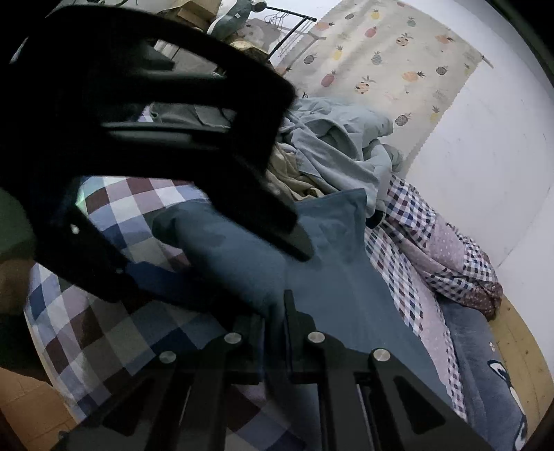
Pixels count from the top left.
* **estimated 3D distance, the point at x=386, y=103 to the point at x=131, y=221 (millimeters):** 1496
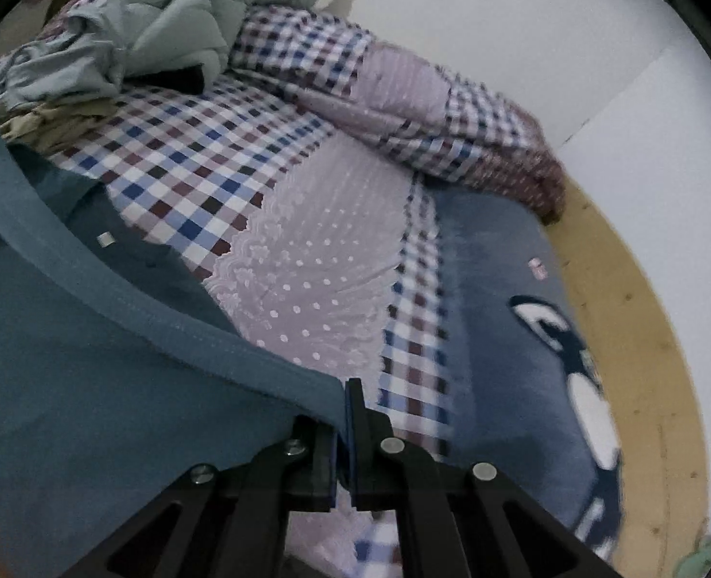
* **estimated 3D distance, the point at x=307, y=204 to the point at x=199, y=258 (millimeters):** 202
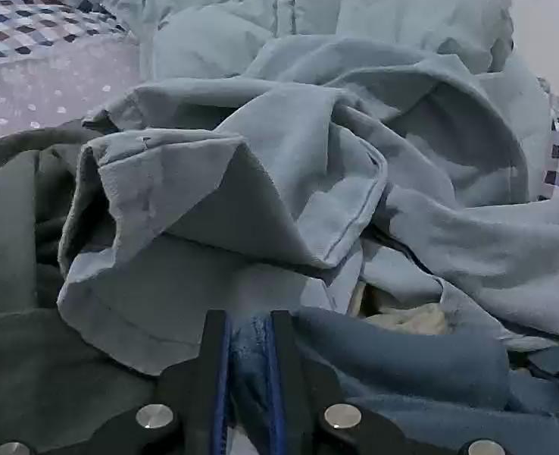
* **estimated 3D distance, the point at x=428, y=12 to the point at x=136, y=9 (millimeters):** 423
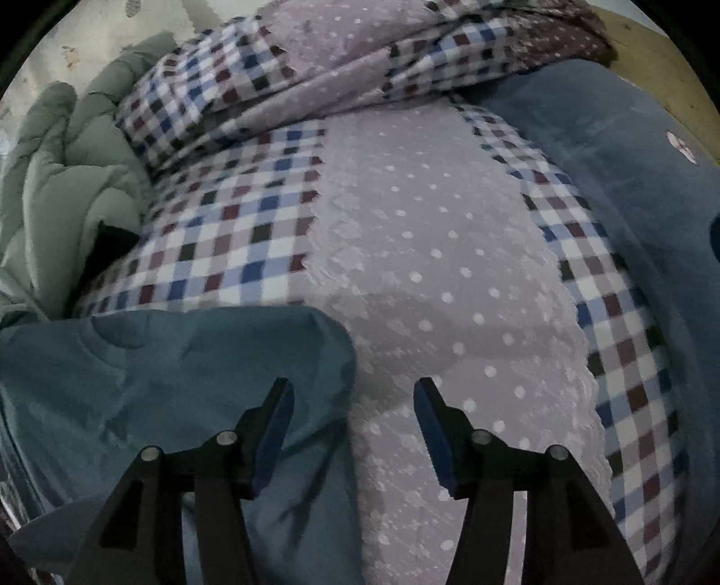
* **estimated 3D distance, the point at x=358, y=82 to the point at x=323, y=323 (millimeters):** 390
